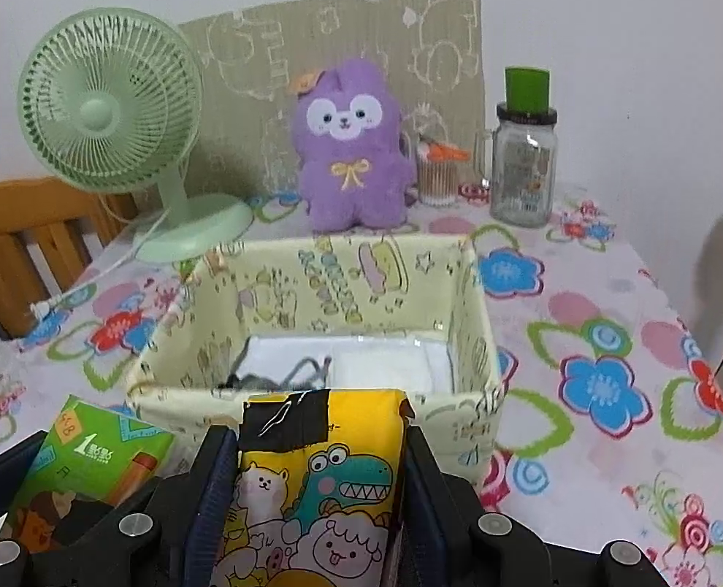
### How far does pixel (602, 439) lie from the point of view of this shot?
272mm

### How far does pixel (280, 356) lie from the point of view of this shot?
355mm

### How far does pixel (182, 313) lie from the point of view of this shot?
276mm

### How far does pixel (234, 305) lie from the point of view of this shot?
346mm

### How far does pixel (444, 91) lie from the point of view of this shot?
565mm

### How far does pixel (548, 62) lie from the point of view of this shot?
524mm

